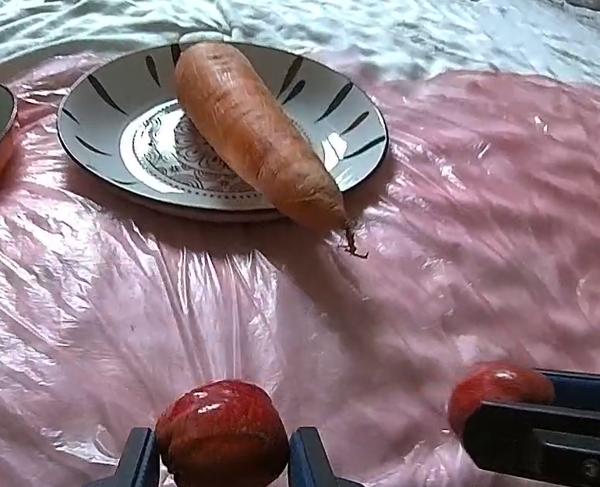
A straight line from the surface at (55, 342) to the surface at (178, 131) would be 17.0cm long.
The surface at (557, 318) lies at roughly 20.8cm from the camera.
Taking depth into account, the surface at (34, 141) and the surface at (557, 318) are 29.8cm apart.
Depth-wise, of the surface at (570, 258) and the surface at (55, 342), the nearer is the surface at (55, 342).
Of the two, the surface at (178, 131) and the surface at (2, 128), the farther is the surface at (178, 131).
